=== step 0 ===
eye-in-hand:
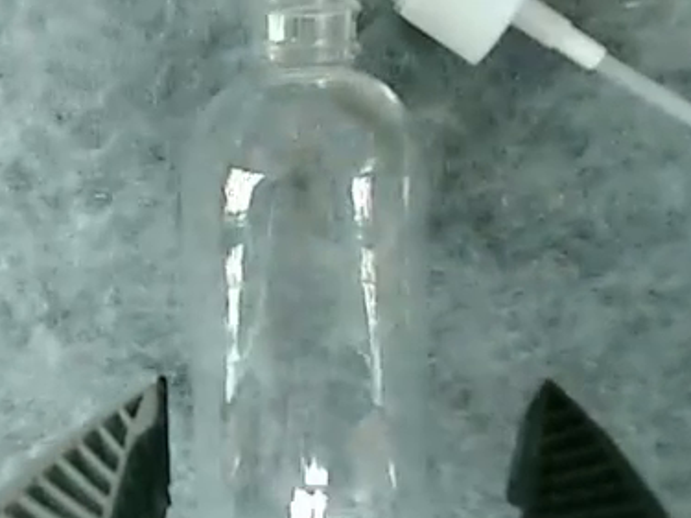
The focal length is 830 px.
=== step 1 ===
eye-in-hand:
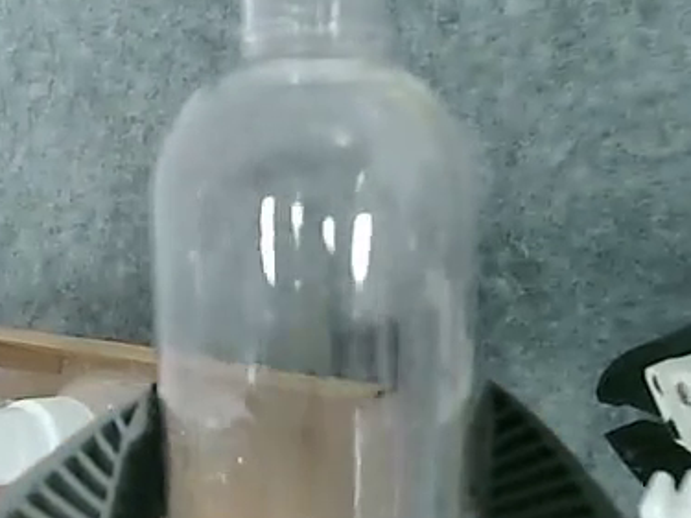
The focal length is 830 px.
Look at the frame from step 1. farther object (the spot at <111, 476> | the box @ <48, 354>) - the box @ <48, 354>
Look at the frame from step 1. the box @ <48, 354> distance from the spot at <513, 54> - 19.4 centimetres
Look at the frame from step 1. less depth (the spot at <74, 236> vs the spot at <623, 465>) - the spot at <623, 465>
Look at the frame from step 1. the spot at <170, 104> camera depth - 31.7 centimetres
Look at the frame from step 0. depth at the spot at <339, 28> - 15.5 centimetres
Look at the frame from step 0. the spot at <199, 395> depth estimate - 16.3 centimetres
